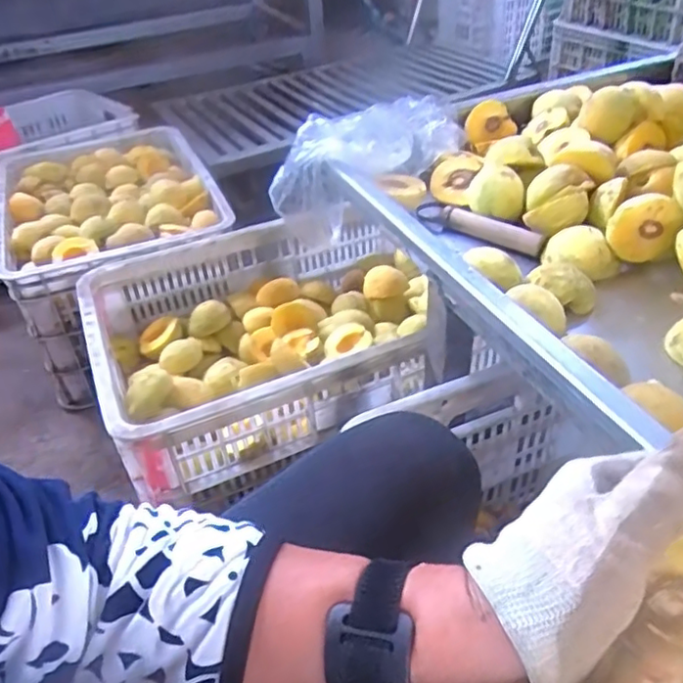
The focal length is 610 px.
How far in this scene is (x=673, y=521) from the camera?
0.22 m

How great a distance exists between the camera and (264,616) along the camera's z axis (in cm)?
25.4

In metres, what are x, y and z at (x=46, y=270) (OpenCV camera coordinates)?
(-0.444, -0.107, 0.920)

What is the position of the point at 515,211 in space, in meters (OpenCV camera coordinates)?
(0.181, -0.135, 0.638)

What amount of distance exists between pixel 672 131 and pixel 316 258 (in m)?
0.55

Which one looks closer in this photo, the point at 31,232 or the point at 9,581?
the point at 9,581

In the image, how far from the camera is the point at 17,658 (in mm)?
247

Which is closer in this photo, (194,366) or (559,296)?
(559,296)

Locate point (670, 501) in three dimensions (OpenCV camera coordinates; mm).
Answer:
(120, 58, 222)

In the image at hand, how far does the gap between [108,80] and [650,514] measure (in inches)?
109.41

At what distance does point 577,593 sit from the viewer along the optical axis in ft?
0.72

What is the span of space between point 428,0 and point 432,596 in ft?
8.33

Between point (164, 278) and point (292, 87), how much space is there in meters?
1.35

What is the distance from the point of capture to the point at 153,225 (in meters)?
1.05

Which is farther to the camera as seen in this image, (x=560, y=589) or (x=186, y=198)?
(x=186, y=198)

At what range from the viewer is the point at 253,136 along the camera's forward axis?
213.2cm

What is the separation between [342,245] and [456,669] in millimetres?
842

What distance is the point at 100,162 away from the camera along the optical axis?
4.321 ft

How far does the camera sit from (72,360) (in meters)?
1.01

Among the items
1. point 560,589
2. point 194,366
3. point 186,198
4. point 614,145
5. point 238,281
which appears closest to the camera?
point 560,589

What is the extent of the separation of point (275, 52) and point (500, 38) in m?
0.93

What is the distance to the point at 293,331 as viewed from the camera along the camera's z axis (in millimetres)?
820

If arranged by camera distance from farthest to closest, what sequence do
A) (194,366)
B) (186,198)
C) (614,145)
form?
(186,198)
(194,366)
(614,145)
